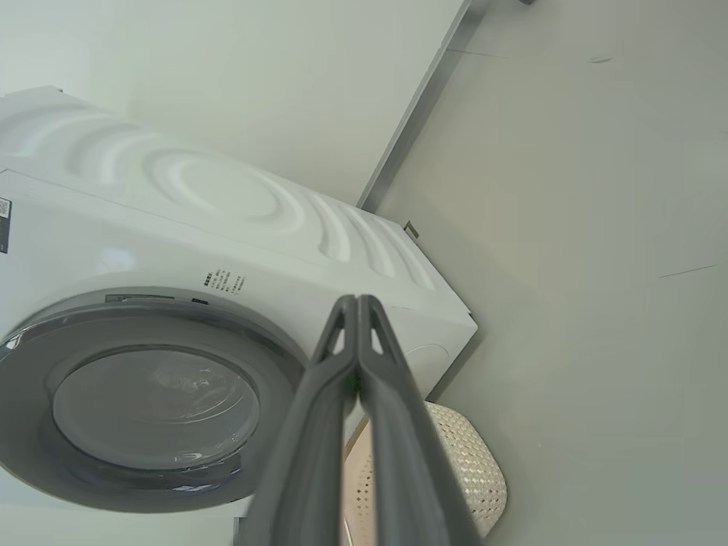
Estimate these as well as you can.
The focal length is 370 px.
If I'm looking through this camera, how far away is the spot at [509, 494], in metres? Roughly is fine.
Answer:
approximately 0.54 metres
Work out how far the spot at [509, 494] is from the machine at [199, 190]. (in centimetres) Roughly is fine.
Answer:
approximately 63 centimetres
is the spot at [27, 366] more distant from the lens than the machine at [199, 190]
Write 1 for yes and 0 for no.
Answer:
0
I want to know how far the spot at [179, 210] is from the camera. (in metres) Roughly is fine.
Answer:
approximately 0.46 metres
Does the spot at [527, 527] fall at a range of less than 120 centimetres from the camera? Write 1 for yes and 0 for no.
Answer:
1
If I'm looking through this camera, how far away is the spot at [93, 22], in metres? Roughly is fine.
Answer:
approximately 0.71 metres
